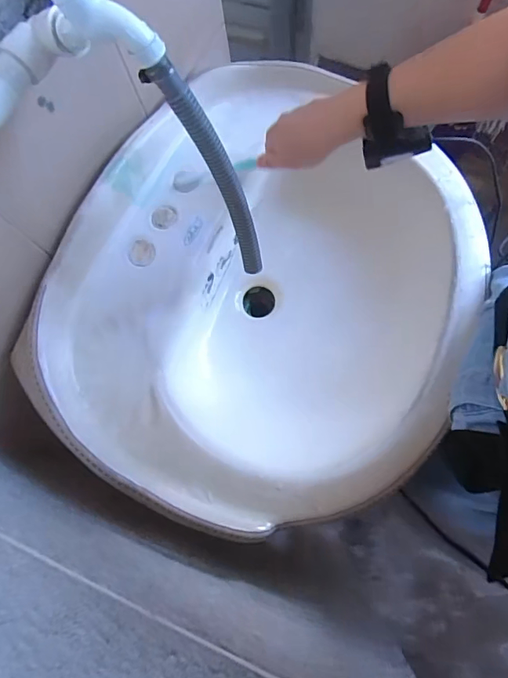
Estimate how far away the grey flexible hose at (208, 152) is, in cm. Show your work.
Edges: (153, 65), (261, 269)
True size: about 20.3 cm
Apparent size = sqrt((261 - 153)^2 + (269 - 65)^2) = 231 px
Focal length: about 440 px
Depth = focal length * true size / apparent size = 440 * 20.3 / 231 = 38.7 cm
